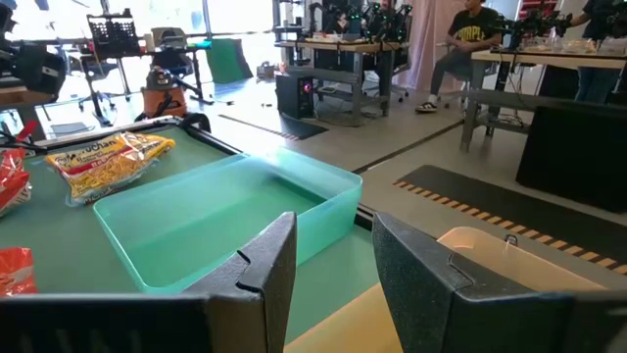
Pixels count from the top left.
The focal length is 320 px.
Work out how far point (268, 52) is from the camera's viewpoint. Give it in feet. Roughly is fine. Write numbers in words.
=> Fourteen feet
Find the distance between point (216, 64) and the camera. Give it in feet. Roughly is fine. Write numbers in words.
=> Thirteen feet
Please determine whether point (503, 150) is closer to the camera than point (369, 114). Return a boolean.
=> True
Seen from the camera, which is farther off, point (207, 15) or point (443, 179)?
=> Point (207, 15)
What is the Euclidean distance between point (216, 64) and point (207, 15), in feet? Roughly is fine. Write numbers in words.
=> Two feet
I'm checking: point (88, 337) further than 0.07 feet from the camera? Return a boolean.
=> True
